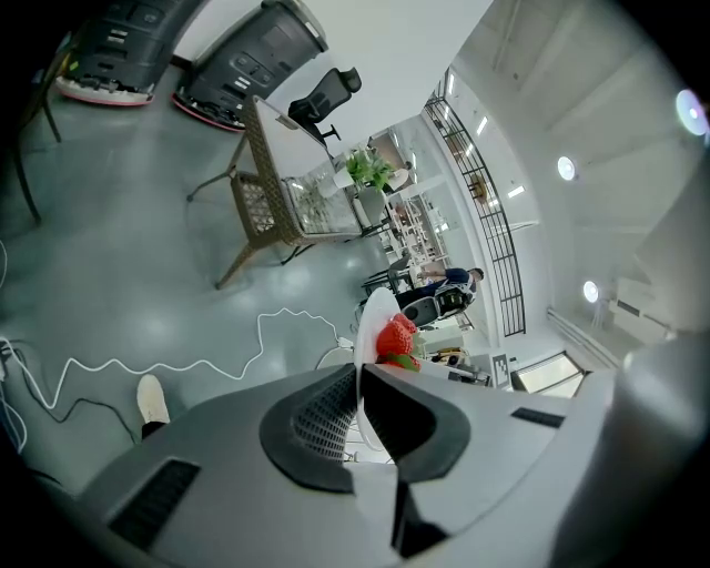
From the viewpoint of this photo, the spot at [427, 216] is 4.42 m away.
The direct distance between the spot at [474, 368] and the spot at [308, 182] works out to 0.76 m.
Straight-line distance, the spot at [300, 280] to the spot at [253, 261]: 0.42 m.
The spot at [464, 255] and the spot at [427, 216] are 1.54 m apart.
